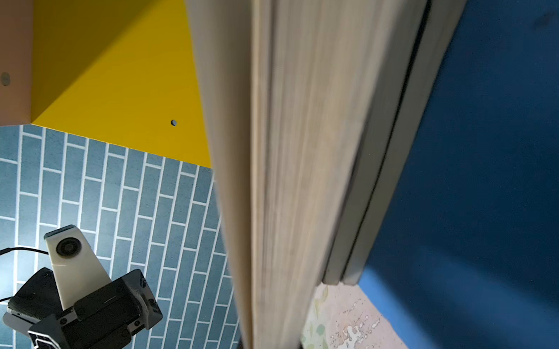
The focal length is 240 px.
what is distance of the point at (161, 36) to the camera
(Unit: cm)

24.0 centimeters

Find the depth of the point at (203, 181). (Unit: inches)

23.7 inches

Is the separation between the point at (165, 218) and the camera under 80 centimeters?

Yes

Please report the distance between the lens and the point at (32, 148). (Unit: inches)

19.6 inches

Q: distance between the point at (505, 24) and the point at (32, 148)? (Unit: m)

0.732 meters

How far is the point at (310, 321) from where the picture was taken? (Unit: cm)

42.1 centimeters

